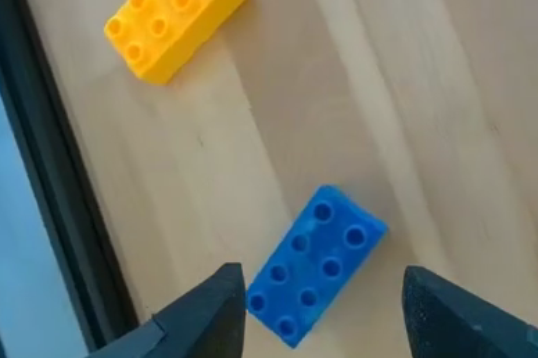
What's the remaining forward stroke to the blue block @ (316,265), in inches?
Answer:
2.7 in.
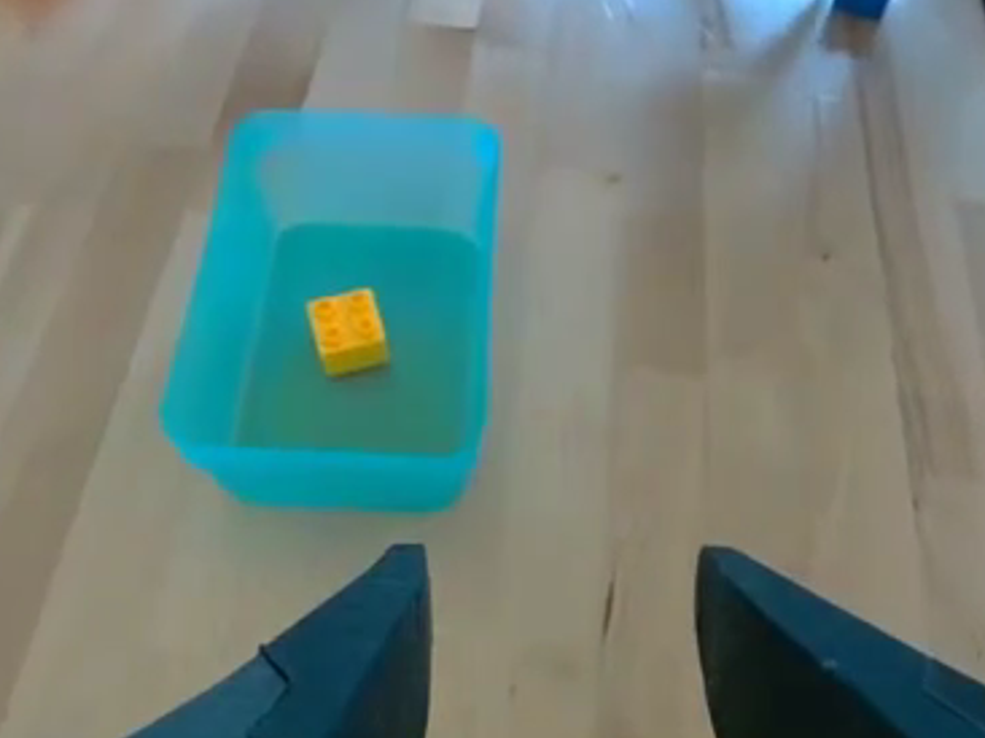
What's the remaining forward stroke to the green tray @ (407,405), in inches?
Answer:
12.1 in.
